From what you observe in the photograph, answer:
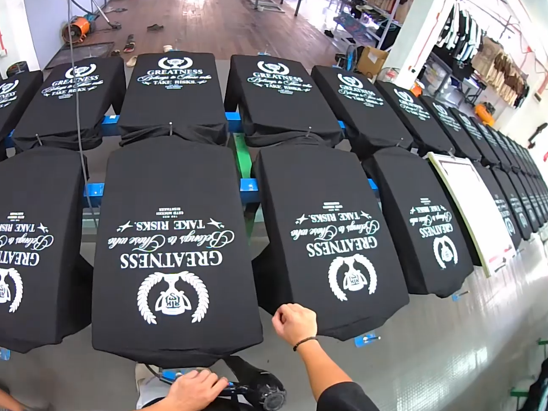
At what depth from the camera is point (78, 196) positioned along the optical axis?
2.118 ft

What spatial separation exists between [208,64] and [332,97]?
648 millimetres

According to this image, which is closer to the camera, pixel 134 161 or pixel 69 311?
pixel 69 311

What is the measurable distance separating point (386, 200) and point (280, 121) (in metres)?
0.530

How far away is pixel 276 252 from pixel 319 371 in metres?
0.368

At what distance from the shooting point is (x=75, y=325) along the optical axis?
0.491 meters

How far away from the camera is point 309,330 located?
1.860 feet

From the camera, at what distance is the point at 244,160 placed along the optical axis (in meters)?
1.013

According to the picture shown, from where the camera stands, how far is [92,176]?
5.323ft

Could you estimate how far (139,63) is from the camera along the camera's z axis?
40.55 inches

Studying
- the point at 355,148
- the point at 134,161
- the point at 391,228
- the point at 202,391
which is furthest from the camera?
the point at 355,148

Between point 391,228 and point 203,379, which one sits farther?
point 391,228

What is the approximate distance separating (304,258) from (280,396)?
1.214ft

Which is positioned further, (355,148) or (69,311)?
(355,148)

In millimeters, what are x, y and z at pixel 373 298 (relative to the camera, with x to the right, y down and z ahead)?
(306, 270, 706)

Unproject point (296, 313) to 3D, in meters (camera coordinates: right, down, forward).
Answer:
(0.060, 0.251, 0.574)

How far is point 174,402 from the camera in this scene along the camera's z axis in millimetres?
378

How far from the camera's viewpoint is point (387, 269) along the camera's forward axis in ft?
2.519

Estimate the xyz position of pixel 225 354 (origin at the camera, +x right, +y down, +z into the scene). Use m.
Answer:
(-0.098, 0.347, 0.532)

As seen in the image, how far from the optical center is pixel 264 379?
1.693 feet

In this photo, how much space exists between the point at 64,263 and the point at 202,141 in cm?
59.4

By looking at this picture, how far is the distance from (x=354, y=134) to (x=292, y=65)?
55.3cm

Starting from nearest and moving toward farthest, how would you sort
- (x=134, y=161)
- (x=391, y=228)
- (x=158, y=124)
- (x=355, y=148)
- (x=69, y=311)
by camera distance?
(x=69, y=311) → (x=134, y=161) → (x=158, y=124) → (x=391, y=228) → (x=355, y=148)
